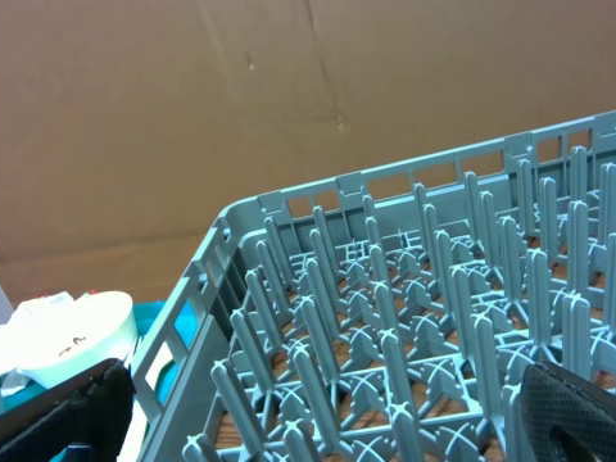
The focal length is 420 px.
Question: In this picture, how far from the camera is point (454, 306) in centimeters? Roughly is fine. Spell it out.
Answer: twenty-nine centimetres

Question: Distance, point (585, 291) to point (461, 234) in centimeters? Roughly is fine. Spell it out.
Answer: fifteen centimetres

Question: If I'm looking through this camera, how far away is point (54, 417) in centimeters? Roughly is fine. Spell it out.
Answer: seven centimetres

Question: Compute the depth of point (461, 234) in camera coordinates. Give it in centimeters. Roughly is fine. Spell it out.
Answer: forty-seven centimetres

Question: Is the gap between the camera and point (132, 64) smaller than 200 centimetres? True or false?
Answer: true

